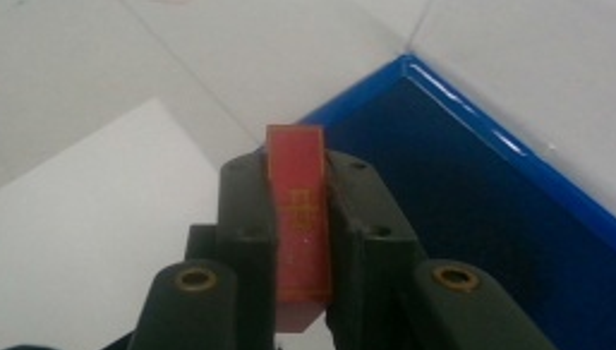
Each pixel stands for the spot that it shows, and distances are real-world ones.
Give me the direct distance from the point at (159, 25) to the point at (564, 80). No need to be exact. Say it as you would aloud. One hundred eighty-seven millimetres
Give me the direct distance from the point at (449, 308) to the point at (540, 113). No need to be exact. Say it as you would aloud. One hundred eighty-one millimetres
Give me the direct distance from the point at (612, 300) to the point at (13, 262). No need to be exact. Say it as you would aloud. Two hundred nine millimetres
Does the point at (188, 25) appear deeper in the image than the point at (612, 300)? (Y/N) Y
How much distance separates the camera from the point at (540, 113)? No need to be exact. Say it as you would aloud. Two hundred twenty-six millimetres
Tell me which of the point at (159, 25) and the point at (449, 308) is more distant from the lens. The point at (159, 25)
